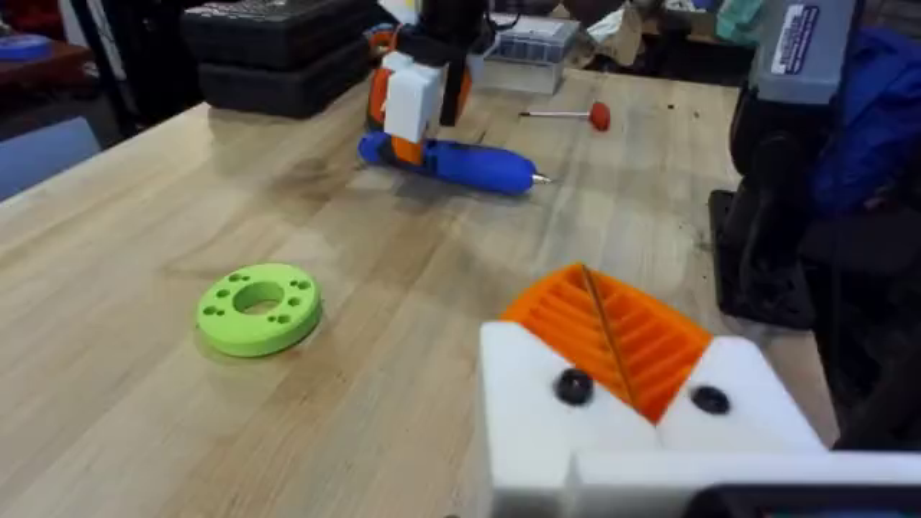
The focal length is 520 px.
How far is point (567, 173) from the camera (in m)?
0.611
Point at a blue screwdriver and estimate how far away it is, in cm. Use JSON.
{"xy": [494, 170], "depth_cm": 54.3}
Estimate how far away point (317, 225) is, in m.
0.515
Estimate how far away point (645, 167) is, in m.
0.628
